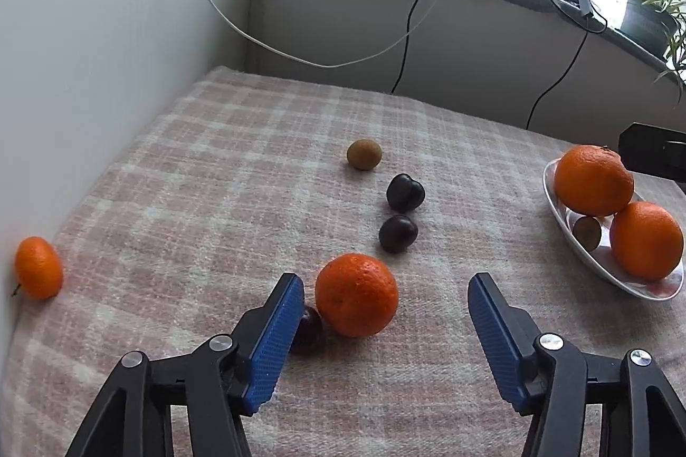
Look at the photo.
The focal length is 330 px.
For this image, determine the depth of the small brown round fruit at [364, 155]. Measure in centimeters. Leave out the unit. 25.3
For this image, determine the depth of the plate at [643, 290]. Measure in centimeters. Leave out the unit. 18.7
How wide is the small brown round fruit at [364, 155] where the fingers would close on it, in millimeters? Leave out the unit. 26
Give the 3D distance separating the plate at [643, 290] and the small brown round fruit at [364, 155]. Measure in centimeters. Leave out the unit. 25.2
